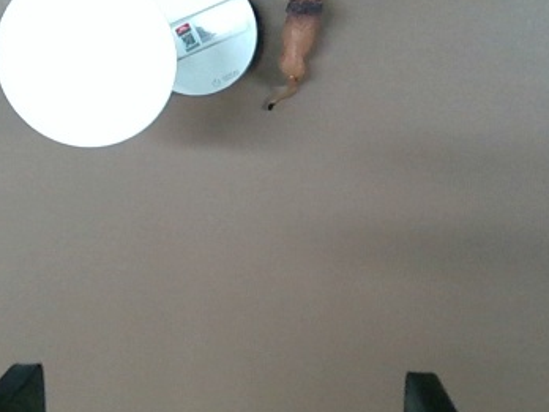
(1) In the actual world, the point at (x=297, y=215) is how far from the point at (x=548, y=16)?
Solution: 31.9 cm.
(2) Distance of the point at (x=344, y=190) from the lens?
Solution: 63.7 cm.
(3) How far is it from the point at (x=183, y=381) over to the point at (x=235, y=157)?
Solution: 25.8 cm.
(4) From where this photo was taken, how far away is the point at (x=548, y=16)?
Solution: 59.7 cm.
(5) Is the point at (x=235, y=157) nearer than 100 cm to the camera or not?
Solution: Yes.
